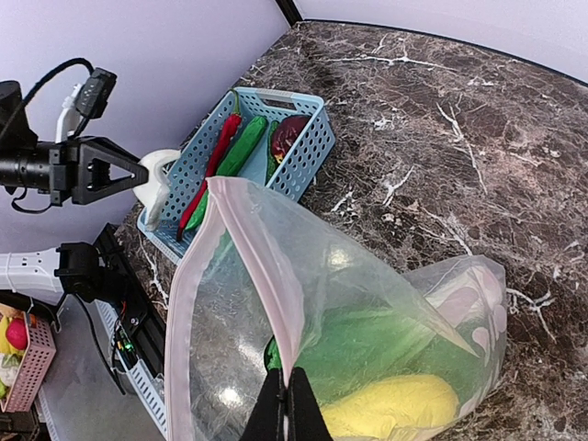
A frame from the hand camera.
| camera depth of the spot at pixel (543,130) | 12.8 inches |
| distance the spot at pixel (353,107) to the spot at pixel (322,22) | 13.2 inches |
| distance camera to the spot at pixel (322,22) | 25.9 inches |
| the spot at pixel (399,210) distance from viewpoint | 15.1 inches |
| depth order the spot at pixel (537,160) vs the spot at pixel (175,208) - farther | the spot at pixel (175,208) |
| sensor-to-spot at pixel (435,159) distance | 15.3 inches |
